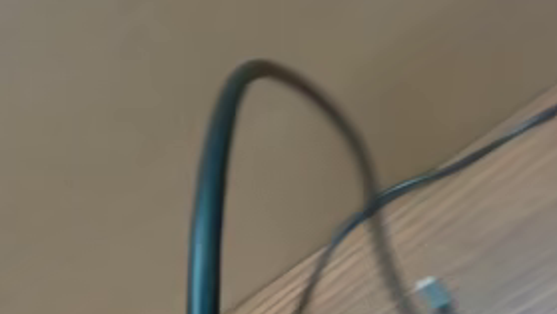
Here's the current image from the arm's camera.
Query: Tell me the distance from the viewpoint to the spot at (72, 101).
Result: Around 396 mm.
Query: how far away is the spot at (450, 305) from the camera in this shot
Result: It's roughly 473 mm from the lens.
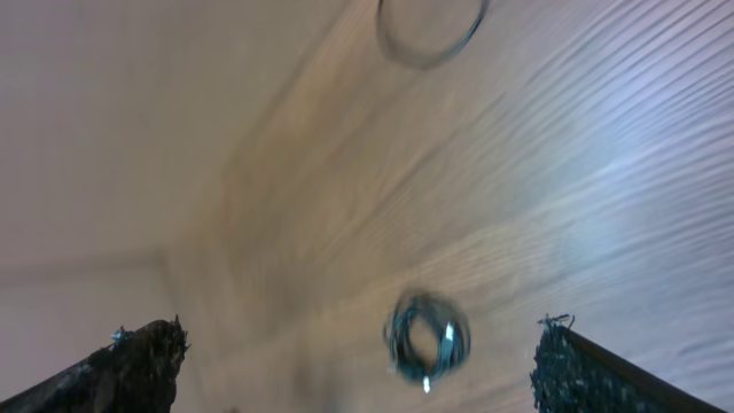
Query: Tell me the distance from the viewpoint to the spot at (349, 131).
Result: Around 561 mm.
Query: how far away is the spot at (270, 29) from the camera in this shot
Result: It's roughly 524 mm from the lens.
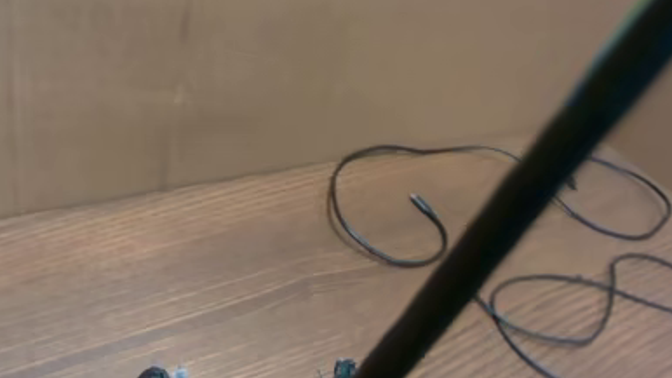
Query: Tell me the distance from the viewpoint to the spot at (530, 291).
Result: Around 640 mm.
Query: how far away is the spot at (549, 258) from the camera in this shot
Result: It's roughly 696 mm from the lens.
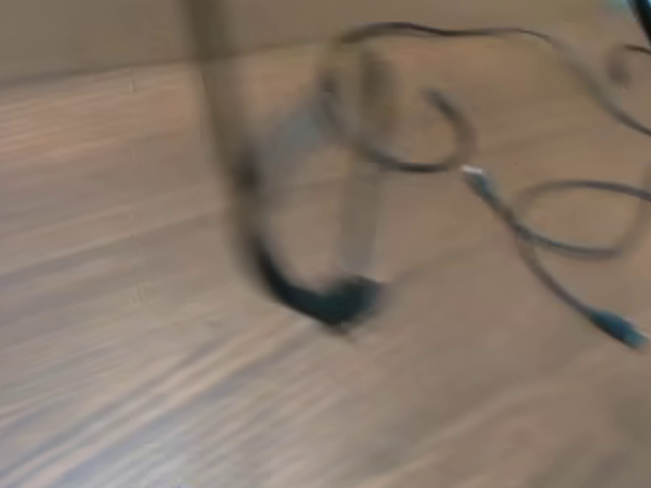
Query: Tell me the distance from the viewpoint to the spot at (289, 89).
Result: Around 634 mm.
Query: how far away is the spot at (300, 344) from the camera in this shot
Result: It's roughly 465 mm from the lens.
